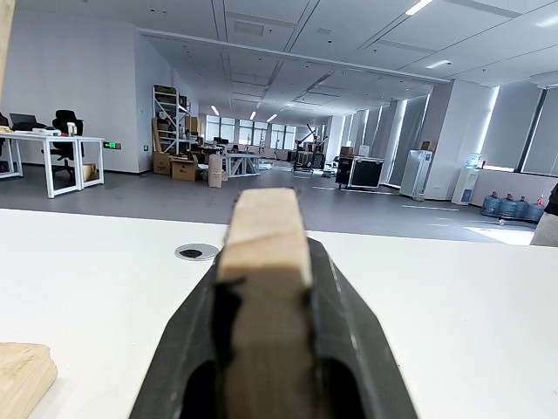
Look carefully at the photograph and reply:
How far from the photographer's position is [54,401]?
5.33 inches

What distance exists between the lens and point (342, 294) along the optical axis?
6.6 cm

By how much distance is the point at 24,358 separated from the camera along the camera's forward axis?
0.425ft

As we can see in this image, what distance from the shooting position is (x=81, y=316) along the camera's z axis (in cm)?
20.0

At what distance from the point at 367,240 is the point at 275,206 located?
0.349 m

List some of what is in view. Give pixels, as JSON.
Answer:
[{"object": "office chair", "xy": [64, 123]}, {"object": "shelving rack", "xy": [169, 113]}, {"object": "cable grommet", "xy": [197, 252]}]

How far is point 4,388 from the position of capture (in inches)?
4.48

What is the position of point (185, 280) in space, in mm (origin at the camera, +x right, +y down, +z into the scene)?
(-87, 52, 256)

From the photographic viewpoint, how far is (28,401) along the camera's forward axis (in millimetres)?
127

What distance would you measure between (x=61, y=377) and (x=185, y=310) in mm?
142

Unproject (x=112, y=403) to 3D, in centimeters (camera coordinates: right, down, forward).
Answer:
(-8.5, 9.3, 13.9)

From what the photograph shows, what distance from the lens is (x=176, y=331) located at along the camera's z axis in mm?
66

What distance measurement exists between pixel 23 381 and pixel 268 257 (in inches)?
5.91

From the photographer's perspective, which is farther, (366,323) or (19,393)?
(19,393)

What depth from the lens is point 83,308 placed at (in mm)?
208
